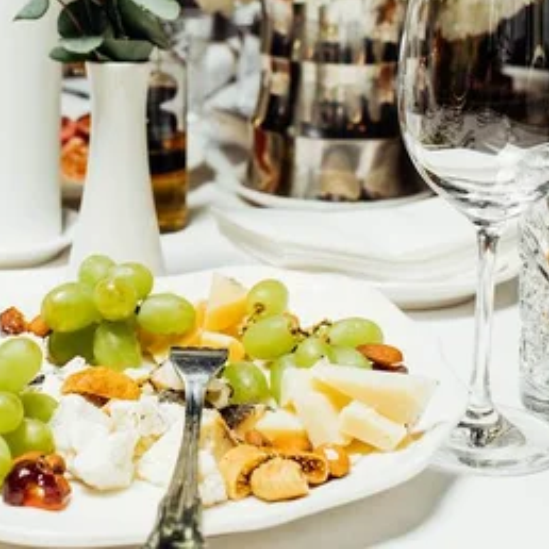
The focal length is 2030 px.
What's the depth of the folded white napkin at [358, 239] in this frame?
103.6 centimeters
